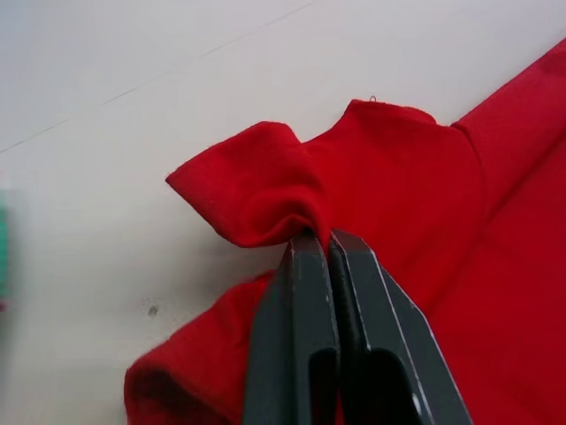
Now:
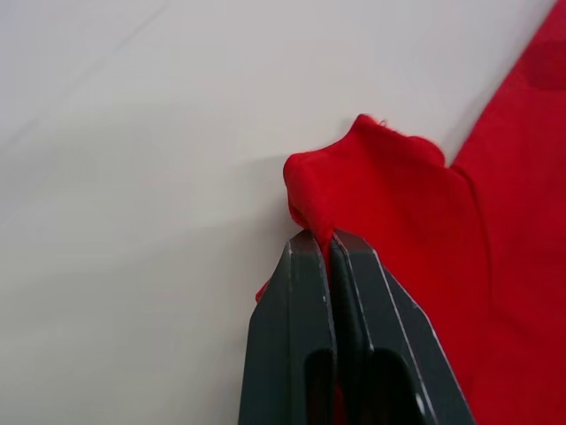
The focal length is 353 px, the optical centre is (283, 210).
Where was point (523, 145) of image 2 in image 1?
[517, 129]
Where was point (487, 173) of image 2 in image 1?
[478, 140]
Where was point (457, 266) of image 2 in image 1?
[442, 192]
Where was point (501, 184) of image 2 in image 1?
[491, 147]
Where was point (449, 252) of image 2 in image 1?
[435, 182]
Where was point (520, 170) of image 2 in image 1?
[511, 142]
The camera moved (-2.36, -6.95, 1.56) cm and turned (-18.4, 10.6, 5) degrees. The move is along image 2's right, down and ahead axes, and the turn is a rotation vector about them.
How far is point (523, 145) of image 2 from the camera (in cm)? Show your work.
In image 1: (517, 129)
Lens distortion: small
With the camera's turn undone = (517, 129) rotated by (18.4, -10.6, -5) degrees = (444, -8)
Shift in y = -8 - 145 = -153 px
Pixels from centre = -8 - 210 = -218 px
Depth = (focal length · move down - pixels from centre · move ahead) / shift = (353 · (-6.95) - (-218) · 1.56) / (-153) = (-2453.35 - (-340.08)) / (-153) = -2113.27 / (-153) = 13.8 cm
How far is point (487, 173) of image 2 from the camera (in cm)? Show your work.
In image 1: (478, 140)
Lens distortion: small
With the camera's turn undone = (478, 140) rotated by (18.4, -10.6, -5) degrees = (406, 6)
Shift in y = 6 - 173 = -167 px
Pixels from centre = 6 - 210 = -204 px
Depth = (focal length · move down - pixels from centre · move ahead) / shift = (353 · (-6.95) - (-204) · 1.56) / (-167) = (-2453.35 - (-318.24)) / (-167) = -2135.11 / (-167) = 12.8 cm
